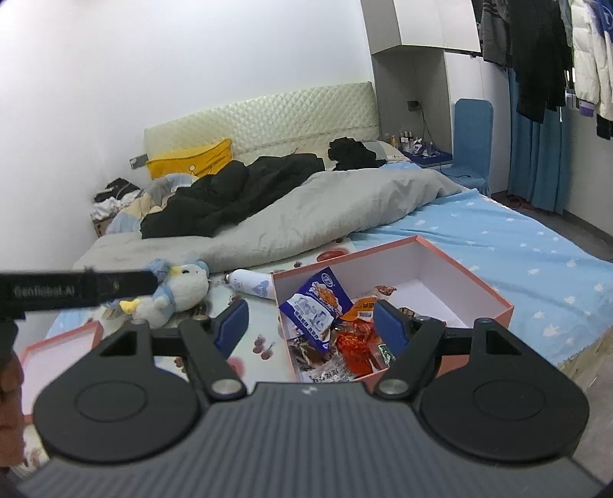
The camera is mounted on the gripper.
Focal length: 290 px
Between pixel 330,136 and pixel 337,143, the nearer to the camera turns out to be pixel 337,143.
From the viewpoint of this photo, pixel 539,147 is 1.65 metres away.
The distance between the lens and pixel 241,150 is 1.96 metres.
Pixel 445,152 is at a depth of 1.92 metres.
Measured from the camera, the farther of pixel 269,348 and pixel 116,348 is pixel 269,348.
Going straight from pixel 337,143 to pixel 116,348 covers 1.77 metres.
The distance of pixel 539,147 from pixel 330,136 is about 1.74 metres.
